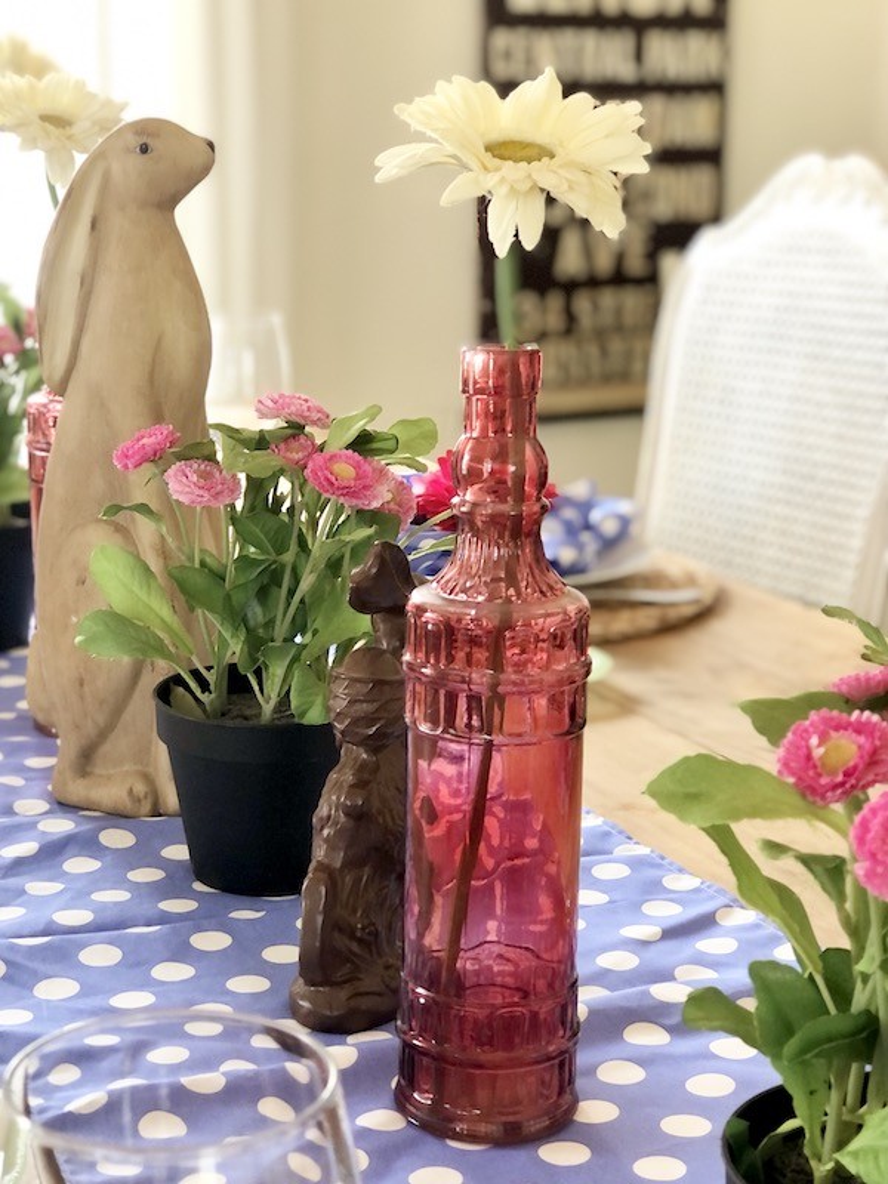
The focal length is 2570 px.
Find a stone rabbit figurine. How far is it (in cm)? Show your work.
Location: (110, 397)
Edge pixels: (86, 805), (133, 125)
Apparent span = sqrt((133 - 86)^2 + (805 - 125)^2) = 682 px
Real span ≈ 36.2 cm
Depth = focal length * real span / apparent span = 2570 * 36.2 / 682 = 136.4 cm
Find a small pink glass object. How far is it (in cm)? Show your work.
Location: (496, 791)
Edge pixels: (484, 1140), (502, 347)
Apparent span = sqrt((502 - 484)^2 + (1140 - 347)^2) = 793 px
Real span ≈ 32.6 cm
Depth = focal length * real span / apparent span = 2570 * 32.6 / 793 = 105.7 cm
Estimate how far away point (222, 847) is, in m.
1.258
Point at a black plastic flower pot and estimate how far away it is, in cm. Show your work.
Location: (246, 795)
Edge pixels: (178, 677), (284, 893)
Apparent span = sqrt((284 - 178)^2 + (893 - 677)^2) = 241 px
Real span ≈ 11.7 cm
Depth = focal length * real span / apparent span = 2570 * 11.7 / 241 = 124.8 cm
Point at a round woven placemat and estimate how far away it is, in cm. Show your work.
Location: (651, 613)
Edge pixels: (589, 628), (712, 576)
Apparent span = sqrt((712 - 589)^2 + (628 - 576)^2) = 134 px
Real span ≈ 9.4 cm
Depth = focal length * real span / apparent span = 2570 * 9.4 / 134 = 180.3 cm
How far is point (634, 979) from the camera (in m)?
1.184
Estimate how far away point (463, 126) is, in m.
1.030
